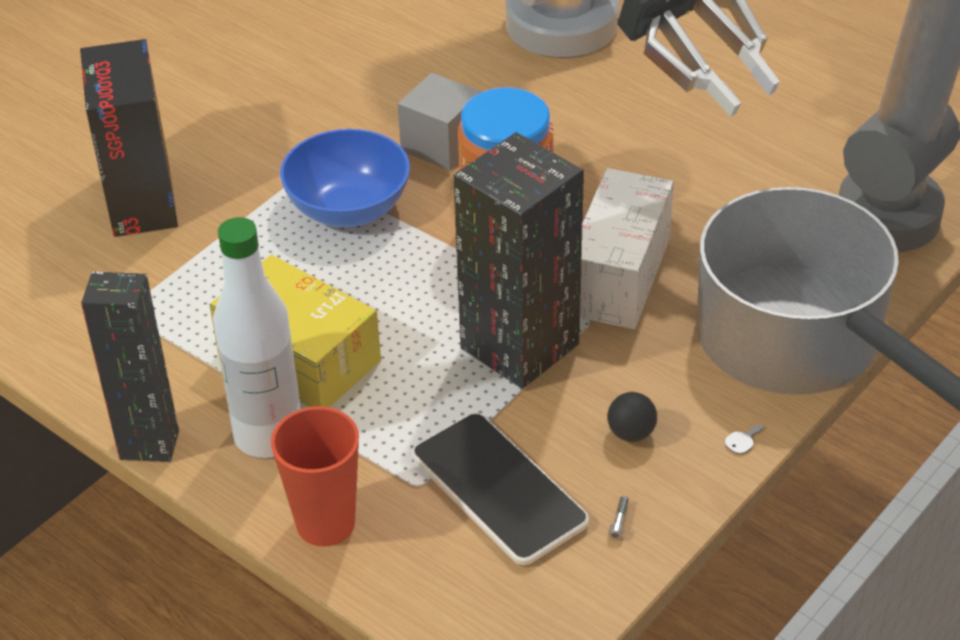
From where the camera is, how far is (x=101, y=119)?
5.301 ft

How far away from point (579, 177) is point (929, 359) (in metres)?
0.317

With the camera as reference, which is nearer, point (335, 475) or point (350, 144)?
point (335, 475)

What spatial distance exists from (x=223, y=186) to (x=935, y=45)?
0.698 meters

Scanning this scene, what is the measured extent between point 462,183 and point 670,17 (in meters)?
0.280

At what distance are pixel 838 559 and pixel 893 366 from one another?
400 mm

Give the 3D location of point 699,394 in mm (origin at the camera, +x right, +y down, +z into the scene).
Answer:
(192, 65, 1549)

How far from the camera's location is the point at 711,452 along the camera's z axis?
150.1 centimetres

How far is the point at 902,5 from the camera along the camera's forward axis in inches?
77.34

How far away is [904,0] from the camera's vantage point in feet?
6.468

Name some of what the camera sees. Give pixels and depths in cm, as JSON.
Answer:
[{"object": "ball", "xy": [632, 416], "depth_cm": 148.2}, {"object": "bowl", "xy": [345, 176], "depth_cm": 175.7}]

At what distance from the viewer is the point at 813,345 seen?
4.930 feet

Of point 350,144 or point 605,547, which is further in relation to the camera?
point 350,144

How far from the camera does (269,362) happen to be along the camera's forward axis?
142.8 centimetres

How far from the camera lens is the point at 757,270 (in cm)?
165.6

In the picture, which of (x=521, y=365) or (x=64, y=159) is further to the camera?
(x=64, y=159)

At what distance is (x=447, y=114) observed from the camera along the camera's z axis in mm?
1743

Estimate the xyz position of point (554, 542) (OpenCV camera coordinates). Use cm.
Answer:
(6.0, 17.8, 142.3)
